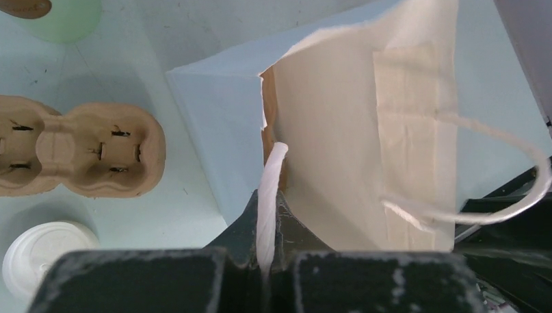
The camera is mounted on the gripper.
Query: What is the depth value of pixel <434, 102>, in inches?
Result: 6.9 in
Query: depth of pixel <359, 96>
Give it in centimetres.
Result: 20.8 cm
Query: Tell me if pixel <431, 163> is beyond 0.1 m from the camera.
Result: yes
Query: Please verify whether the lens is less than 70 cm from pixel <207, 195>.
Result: yes
